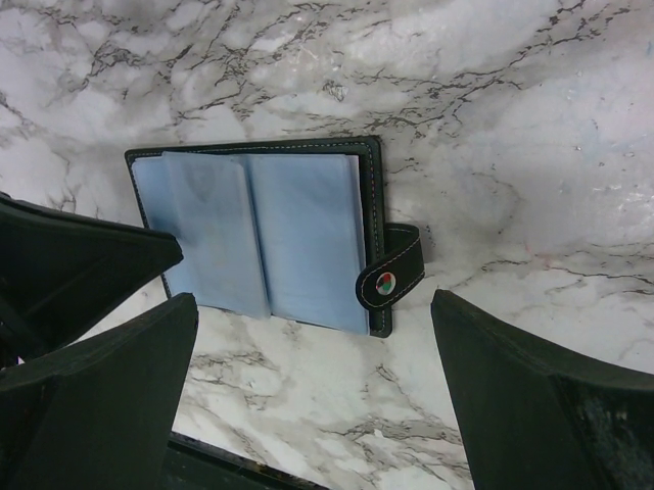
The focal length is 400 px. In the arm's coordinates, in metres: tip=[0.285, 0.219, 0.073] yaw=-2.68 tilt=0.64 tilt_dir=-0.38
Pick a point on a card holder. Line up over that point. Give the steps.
Card holder: pixel (393, 267)
Where the gripper would land: (361, 252)
Offset right in the image: about 0.021 m
Offset up in the image: about 0.003 m
Image right, in the arm's axes = (cos(yaw), sin(yaw)) = (cos(-2.68), sin(-2.68)) = (-0.895, -0.445)
Image up, in the arm's axes = (-sin(yaw), cos(yaw)) = (0.445, -0.895)
Move = offset right * image right + offset up * image up = 0.021 * (-0.895, -0.445) + 0.003 * (0.445, -0.895) = (-0.017, -0.012) m
New position = tip + move = (0.285, 0.219) + (-0.017, -0.012) = (0.268, 0.207) m
Length of the move = sqrt((-0.017)^2 + (-0.012)^2) = 0.021 m
Lined up before the move (within 0.02 m)? 0.021 >= 0.02, so no
